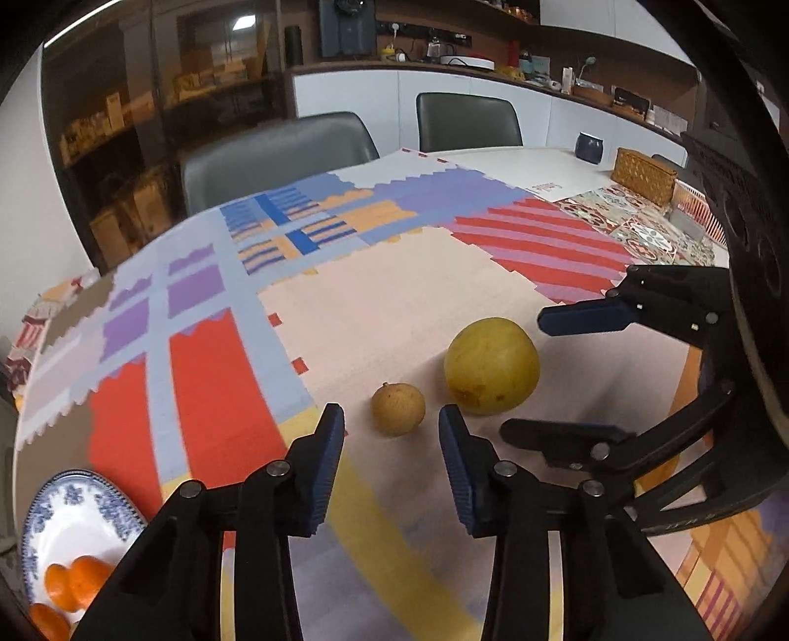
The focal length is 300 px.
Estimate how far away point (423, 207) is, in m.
0.335
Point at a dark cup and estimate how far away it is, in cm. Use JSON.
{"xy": [587, 145], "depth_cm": 62.0}
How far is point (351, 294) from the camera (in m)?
0.226
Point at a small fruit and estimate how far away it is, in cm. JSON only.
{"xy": [398, 406], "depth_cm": 13.7}
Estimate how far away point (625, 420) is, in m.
0.143
